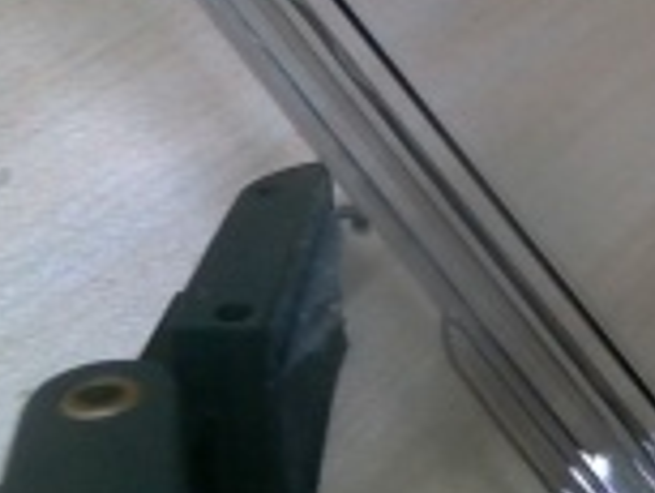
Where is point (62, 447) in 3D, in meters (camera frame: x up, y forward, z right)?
(-0.013, 0.064, -0.017)

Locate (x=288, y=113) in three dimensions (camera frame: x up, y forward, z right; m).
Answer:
(0.018, 0.123, -0.005)

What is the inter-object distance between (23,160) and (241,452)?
0.190ft

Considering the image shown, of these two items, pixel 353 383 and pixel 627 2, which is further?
pixel 627 2

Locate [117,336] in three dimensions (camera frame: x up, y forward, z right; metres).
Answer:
(-0.010, 0.111, -0.024)

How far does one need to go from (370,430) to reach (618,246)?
0.04m

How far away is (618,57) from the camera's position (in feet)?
0.45

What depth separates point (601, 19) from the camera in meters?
0.14

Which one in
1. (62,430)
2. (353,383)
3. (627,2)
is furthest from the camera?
(627,2)

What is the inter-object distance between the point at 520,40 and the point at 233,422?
84mm

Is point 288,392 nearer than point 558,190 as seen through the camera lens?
Yes

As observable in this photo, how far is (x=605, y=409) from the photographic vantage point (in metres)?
0.12

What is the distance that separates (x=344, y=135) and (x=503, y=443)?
45 millimetres

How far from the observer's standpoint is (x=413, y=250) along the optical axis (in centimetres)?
12.1

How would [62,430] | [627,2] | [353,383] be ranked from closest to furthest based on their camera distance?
[62,430] → [353,383] → [627,2]

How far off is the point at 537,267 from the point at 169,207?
49 millimetres

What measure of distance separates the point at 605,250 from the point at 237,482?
0.07 metres

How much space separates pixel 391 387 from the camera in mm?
116

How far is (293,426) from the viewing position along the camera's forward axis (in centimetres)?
7.6

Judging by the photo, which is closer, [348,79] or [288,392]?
[288,392]

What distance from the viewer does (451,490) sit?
0.11m

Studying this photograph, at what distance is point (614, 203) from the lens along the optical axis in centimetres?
12.9

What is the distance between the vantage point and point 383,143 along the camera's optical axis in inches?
4.90
